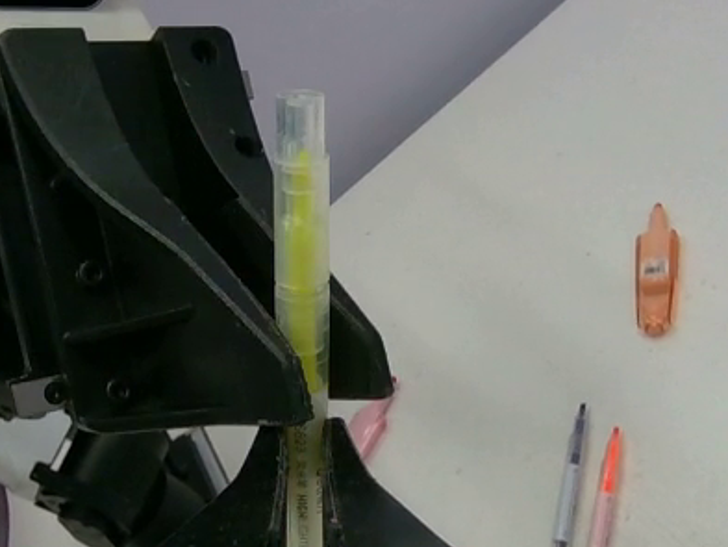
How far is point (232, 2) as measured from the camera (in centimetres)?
68.8

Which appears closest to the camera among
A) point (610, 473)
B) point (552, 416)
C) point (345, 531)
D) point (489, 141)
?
point (345, 531)

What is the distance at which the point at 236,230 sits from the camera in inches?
6.54

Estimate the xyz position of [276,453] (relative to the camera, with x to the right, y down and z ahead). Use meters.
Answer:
(-0.015, 0.031, 0.125)

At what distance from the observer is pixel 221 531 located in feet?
0.291

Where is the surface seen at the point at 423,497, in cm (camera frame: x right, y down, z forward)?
(3.9, 14.9, 47.8)

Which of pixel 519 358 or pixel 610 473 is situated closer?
pixel 610 473

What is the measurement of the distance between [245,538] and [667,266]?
460 millimetres

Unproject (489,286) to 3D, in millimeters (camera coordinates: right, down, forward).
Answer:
(97, 11, 577)

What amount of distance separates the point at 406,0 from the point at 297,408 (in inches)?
27.66

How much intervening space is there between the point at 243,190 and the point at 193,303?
0.122ft

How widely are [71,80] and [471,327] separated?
16.83 inches

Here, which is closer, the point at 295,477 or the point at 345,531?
the point at 345,531

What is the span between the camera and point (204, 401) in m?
0.146

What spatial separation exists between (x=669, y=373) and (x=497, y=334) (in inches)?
4.95

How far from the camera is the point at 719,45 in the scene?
0.629m

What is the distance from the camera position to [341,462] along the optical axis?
0.120 meters

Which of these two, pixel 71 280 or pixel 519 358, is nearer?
pixel 71 280

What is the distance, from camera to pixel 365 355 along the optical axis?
0.136 m

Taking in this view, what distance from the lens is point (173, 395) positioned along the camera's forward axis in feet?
0.508

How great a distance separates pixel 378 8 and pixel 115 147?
639 mm

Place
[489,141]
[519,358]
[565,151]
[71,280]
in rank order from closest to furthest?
[71,280] < [519,358] < [565,151] < [489,141]

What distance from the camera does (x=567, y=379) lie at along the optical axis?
0.486 m
